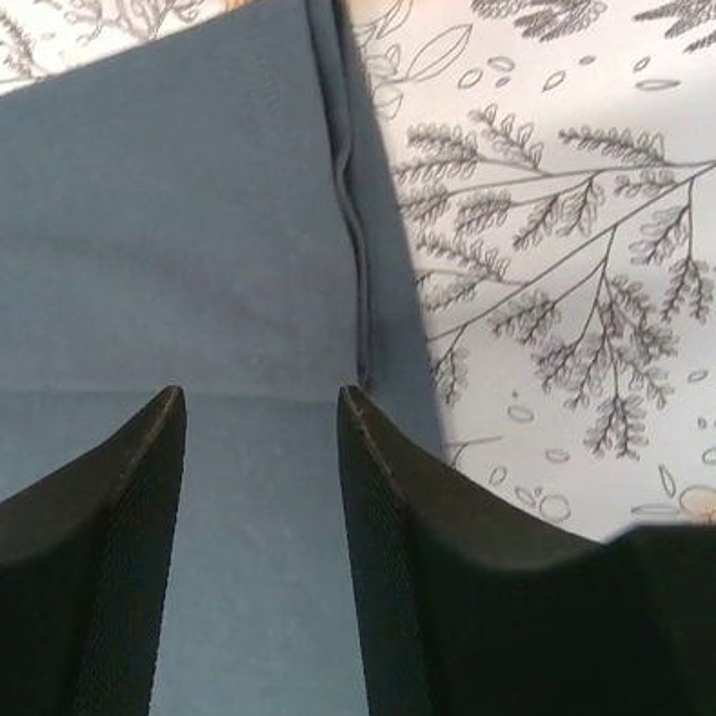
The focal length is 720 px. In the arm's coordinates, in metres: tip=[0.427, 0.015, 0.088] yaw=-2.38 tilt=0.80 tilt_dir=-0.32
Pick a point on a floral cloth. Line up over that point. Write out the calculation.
Floral cloth: at (606, 48)
Where the gripper would land: (372, 331)
Gap right in the image ≈ 0.059 m
Gap up in the image ≈ 0.078 m
Image right, in the arm's axes = (cos(yaw), sin(yaw)) = (cos(-2.38), sin(-2.38)) = (-0.724, -0.690)
Image up, in the arm's axes = (-sin(yaw), cos(yaw)) = (0.690, -0.724)
Move = gap right × image right + gap up × image up = 0.059 × (-0.724, -0.690) + 0.078 × (0.690, -0.724) = (0.011, -0.097) m
Target = tip + move = (0.427, 0.015) + (0.011, -0.097) = (0.438, -0.082) m
Length of the move = √(0.011² + (-0.097)²) = 0.098 m
Lined up to begin with (within 0.02 m)? 0.098 ≥ 0.02, so no
